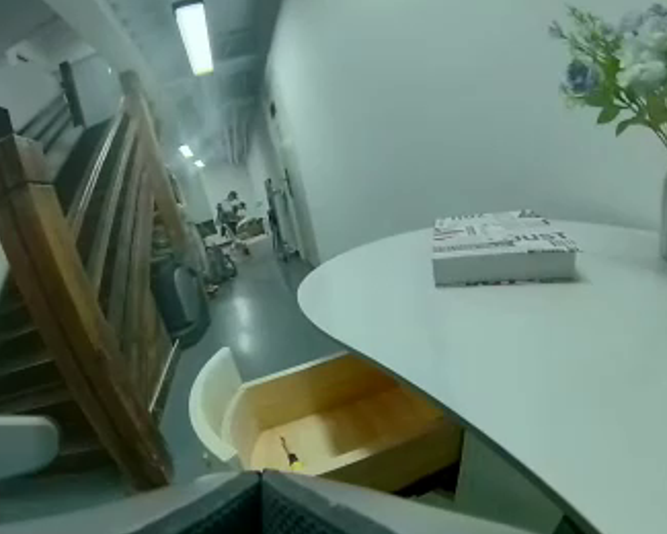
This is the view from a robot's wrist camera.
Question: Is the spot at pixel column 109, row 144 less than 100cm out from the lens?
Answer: no

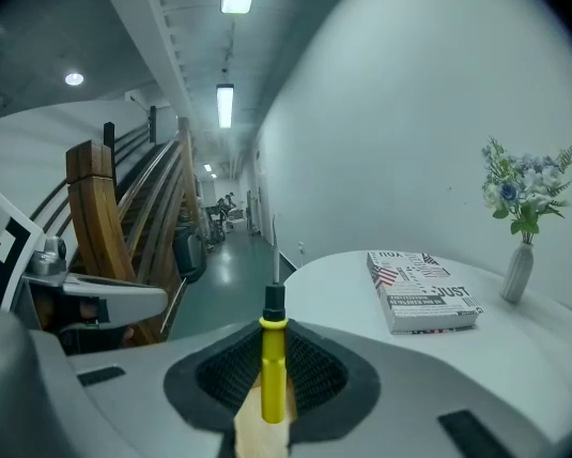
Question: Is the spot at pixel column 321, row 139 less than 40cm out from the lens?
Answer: no

